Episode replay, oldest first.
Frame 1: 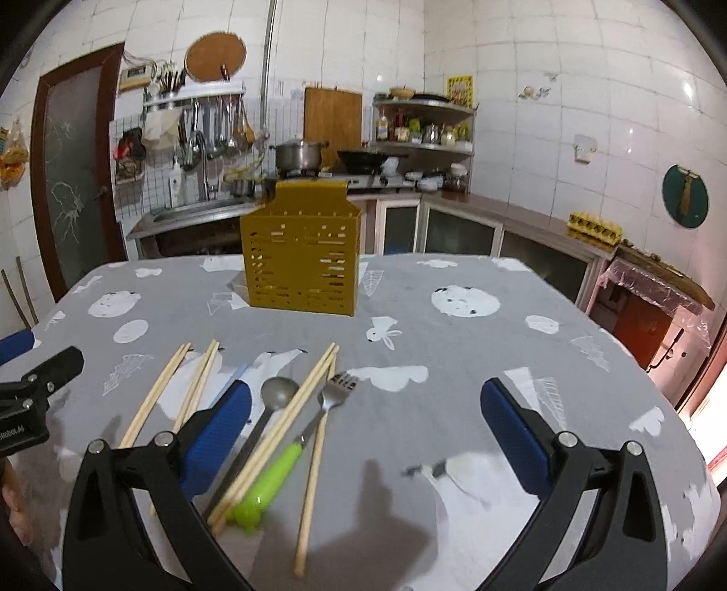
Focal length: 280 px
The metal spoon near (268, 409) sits 0.225 metres from the camera.
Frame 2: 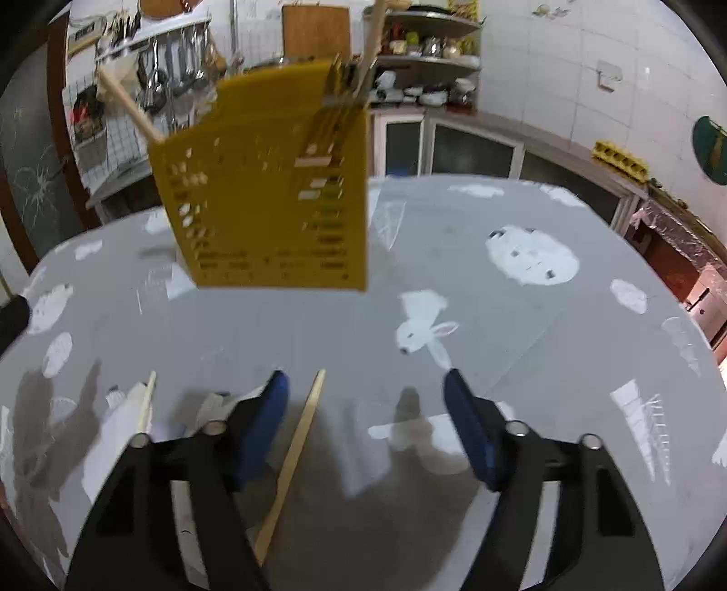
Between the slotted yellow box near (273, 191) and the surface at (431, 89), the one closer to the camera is the slotted yellow box near (273, 191).
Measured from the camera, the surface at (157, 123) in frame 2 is 0.886 metres away.
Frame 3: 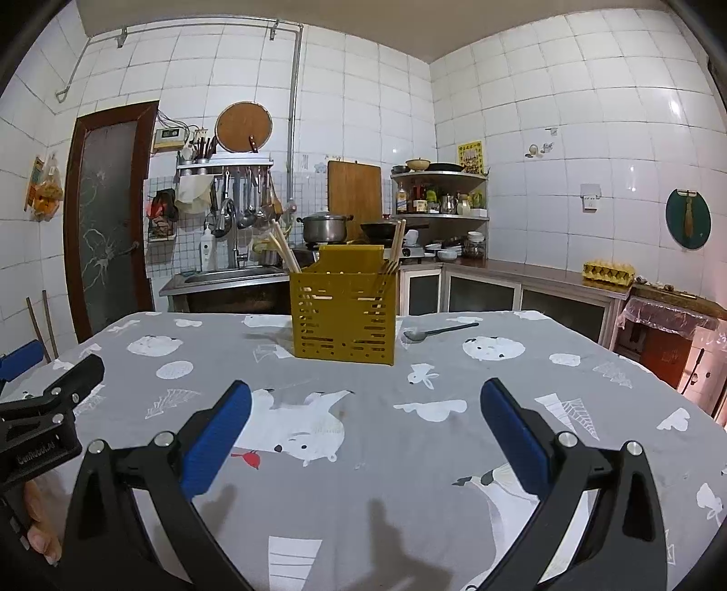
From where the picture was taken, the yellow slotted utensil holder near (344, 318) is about 0.393 metres away.
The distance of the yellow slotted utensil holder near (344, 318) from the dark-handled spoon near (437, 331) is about 0.198 metres.
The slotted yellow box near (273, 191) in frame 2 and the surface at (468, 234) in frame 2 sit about 0.188 metres from each other.
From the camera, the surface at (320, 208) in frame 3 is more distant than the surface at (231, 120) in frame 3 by 0.464 metres.
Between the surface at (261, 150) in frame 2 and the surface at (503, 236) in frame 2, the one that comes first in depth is the surface at (261, 150) in frame 2.
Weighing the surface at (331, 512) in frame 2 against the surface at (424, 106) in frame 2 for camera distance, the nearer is the surface at (331, 512) in frame 2.
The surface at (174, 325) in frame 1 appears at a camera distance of 0.320 metres.
